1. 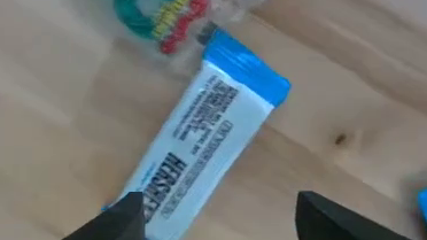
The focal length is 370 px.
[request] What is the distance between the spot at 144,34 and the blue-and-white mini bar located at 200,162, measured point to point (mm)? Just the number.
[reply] 51
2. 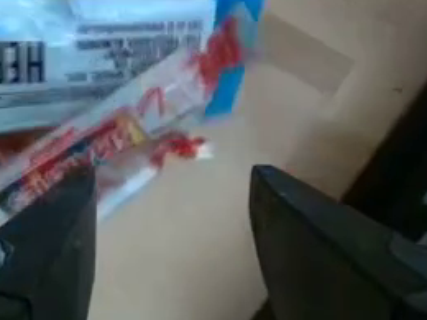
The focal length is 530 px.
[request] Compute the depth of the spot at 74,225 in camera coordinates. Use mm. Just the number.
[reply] 77
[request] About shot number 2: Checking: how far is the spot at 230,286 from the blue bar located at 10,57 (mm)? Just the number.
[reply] 104
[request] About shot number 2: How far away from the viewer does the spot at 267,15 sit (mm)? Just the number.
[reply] 127
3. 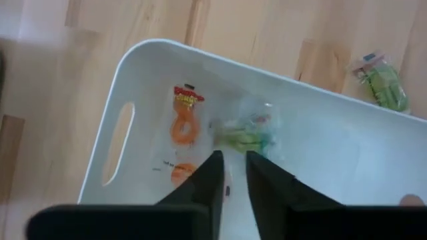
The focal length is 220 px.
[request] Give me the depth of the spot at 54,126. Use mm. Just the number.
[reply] 206
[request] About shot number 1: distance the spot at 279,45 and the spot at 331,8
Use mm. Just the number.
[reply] 22
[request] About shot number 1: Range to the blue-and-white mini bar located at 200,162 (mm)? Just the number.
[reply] 139
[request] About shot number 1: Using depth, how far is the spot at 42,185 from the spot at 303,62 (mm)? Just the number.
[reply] 117
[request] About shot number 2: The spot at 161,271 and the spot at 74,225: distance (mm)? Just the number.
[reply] 85
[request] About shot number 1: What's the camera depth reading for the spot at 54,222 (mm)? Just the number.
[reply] 157
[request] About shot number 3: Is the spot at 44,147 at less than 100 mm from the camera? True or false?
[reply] False
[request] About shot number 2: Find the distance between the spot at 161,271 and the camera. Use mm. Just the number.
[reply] 159
